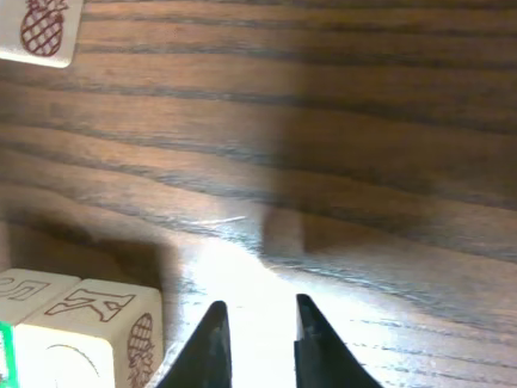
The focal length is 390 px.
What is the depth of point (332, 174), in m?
0.11
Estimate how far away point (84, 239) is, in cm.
12.9
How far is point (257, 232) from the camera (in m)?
0.12
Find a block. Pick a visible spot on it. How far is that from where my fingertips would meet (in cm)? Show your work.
Where the fingertips would meet: at (249, 332), depth ≈ 9.5 cm
Block: at (91, 337), depth ≈ 9.7 cm
Forward = object depth - fingertip depth = 9.7 - 9.5 = 0.2 cm
Right of the fingertips ≈ -4.0 cm
Down from the fingertips ≈ 0.2 cm
Distance = sqrt(forward^2 + right^2 + down^2) = sqrt(0.2^2 + (-4.0)^2 + 0.2^2) = 4.0 cm
